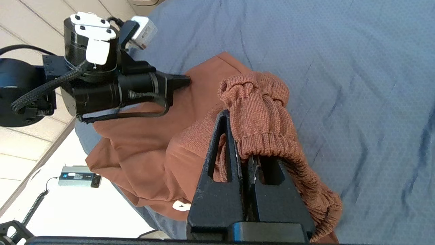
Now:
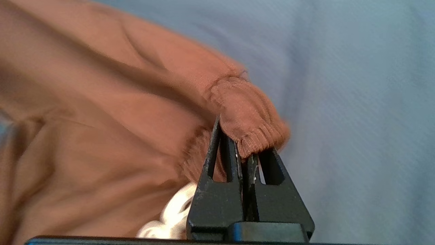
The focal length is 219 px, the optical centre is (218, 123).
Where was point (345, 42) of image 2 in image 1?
out of view
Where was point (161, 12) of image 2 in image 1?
[330, 12]
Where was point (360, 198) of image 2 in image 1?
out of view
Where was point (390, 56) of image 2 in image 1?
out of view
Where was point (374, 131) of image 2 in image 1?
out of view
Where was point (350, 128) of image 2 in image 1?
out of view
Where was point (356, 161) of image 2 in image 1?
out of view
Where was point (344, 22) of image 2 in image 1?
out of view
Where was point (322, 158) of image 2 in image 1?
out of view
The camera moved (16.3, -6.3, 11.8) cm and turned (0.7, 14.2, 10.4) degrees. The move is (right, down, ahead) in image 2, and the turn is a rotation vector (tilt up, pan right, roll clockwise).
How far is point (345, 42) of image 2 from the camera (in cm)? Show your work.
Same point in image 1: out of view, so can't triangulate
Depth ≈ 27.9 cm
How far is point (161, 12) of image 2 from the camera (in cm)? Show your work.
Same point in image 1: (330, 12)
Lens distortion: small
With the camera's turn undone = (330, 12) rotated by (-0.7, -14.2, -10.4) degrees = (249, 11)
Parallax in x = 249 - 161 = 88 px
Pixels from centre = 249 - 218 = 31 px
Depth = (focal length * move right - pixels from centre * move ahead) / parallax = (219 * 16.3 - 31 * 11.8) / 88 = (3569.7 - 365.8) / 88 = 3203.9 / 88 = 36.4 cm
